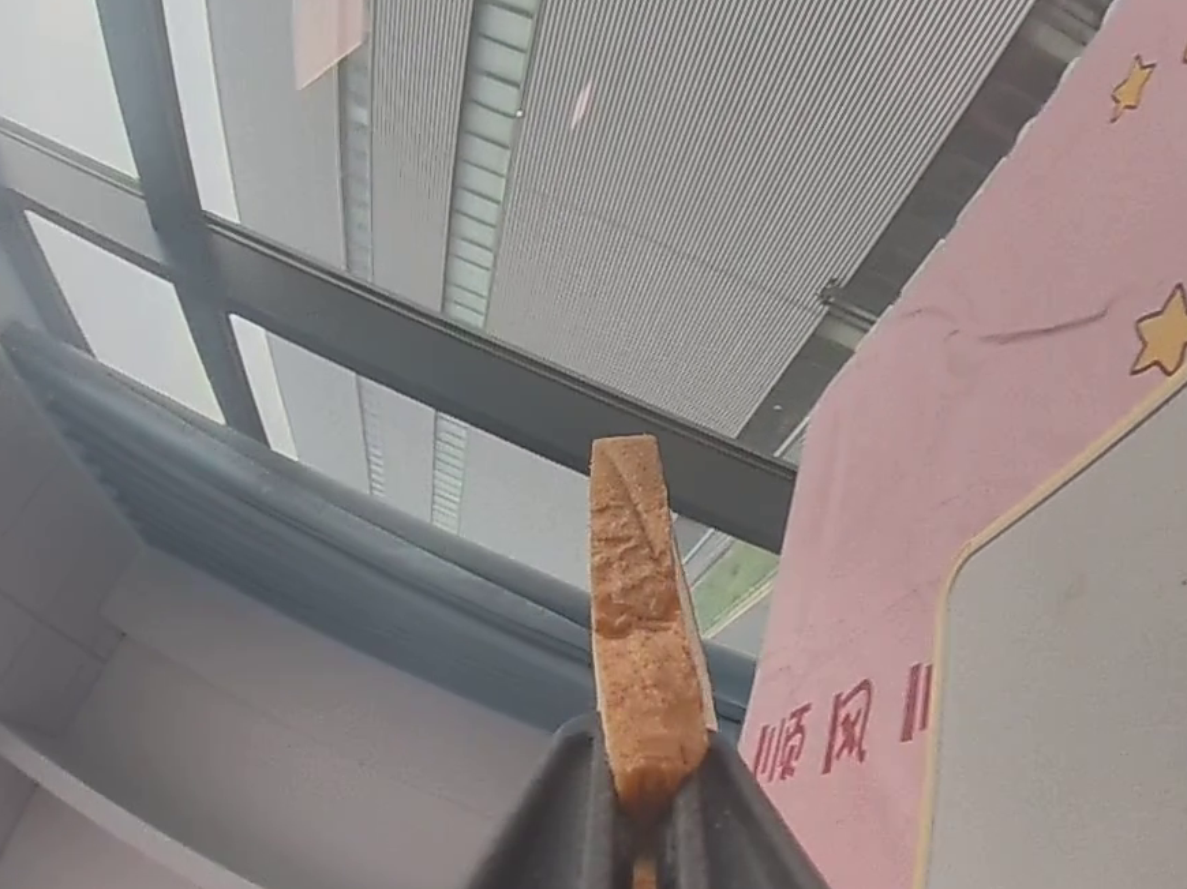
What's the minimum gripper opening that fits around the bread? 14 mm
